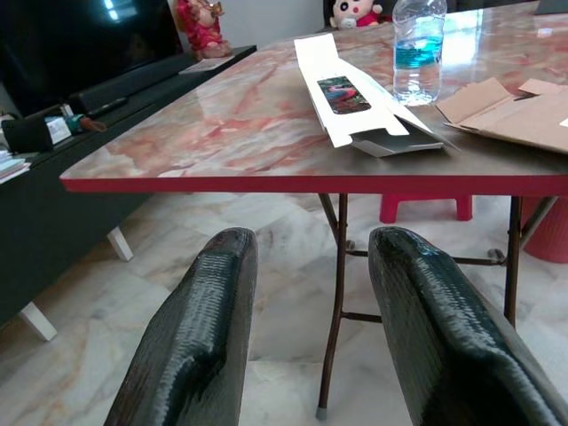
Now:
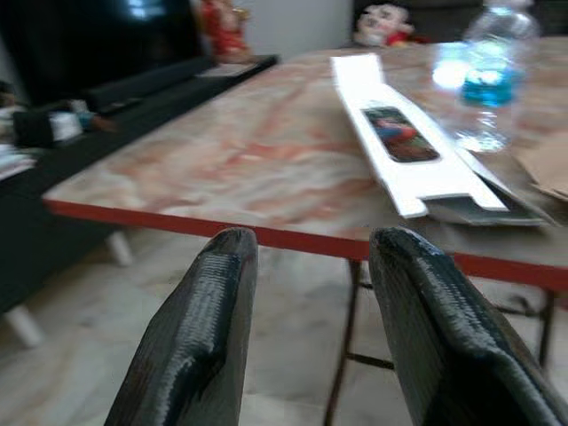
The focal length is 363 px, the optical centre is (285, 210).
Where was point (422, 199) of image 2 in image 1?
[350, 134]
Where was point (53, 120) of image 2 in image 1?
[46, 124]
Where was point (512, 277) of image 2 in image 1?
[424, 187]
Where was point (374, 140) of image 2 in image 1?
[322, 101]
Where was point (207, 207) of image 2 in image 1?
[195, 168]
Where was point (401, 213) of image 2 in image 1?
[335, 146]
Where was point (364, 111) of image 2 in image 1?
[318, 82]
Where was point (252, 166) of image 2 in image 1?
[230, 136]
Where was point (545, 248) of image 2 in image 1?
[448, 164]
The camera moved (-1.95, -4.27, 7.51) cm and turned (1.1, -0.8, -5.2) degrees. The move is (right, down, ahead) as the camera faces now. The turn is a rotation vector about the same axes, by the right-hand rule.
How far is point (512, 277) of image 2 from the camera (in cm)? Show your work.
In image 1: (424, 187)
Lens distortion: small
With the camera's turn undone = (424, 187) rotated by (-1.1, 0.8, 5.2) degrees = (431, 207)
Disparity in x = 431 - 512 = -81 px
Pixels from centre = 431 - 285 = 146 px
Depth = (focal length * move right - pixels from centre * move ahead) / disparity = (363 * (-1.95) - 146 * 7.51) / (-81) = (-707.85 - 1096.46) / (-81) = -1804.31 / (-81) = 22.3 cm
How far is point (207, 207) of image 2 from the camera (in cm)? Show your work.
In image 1: (195, 168)
Lens distortion: small
With the camera's turn undone = (195, 168) rotated by (-1.1, 0.8, 5.2) degrees = (204, 167)
Disparity in y = 167 - 207 = -40 px
Pixels from centre = 167 - 210 = -43 px
Depth = (focal length * move down - pixels from centre * move ahead) / disparity = (363 * (-4.27) - (-43) * 7.51) / (-40) = (-1550.01 - (-322.93)) / (-40) = -1227.08 / (-40) = 30.7 cm
